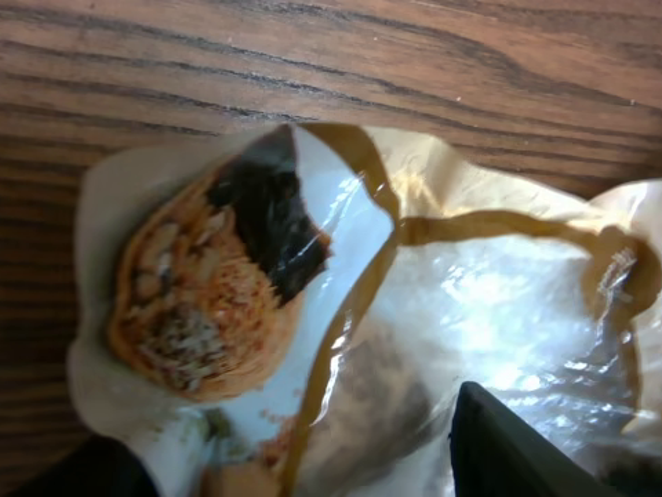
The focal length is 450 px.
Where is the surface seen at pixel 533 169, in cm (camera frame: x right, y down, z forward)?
(5.4, -2.1, 12.2)

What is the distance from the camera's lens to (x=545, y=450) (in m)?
0.07

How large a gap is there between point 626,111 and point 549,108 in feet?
0.09

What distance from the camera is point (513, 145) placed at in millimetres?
119

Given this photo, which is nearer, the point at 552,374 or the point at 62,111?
the point at 62,111

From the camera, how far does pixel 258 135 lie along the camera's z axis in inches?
3.77

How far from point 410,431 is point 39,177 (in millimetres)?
92

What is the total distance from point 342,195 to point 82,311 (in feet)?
0.18

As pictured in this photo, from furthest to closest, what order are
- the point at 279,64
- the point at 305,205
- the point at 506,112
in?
1. the point at 506,112
2. the point at 279,64
3. the point at 305,205

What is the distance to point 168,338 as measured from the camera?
0.07 metres

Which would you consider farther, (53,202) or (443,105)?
(443,105)

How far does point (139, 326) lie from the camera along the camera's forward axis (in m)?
0.07

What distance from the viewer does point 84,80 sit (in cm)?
8.3

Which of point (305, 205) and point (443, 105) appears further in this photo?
point (443, 105)

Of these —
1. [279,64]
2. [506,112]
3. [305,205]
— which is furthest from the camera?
[506,112]

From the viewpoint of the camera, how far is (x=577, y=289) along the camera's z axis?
11.5cm

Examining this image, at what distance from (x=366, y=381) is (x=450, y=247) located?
35 millimetres

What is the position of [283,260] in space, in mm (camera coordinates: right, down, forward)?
(-8, 2, 74)

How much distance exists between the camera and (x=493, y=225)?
10.6 cm

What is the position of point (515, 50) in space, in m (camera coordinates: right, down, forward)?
(0.047, -0.050, 0.116)

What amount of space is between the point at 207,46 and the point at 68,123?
0.03 metres

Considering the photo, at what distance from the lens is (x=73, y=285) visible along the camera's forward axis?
8.7cm
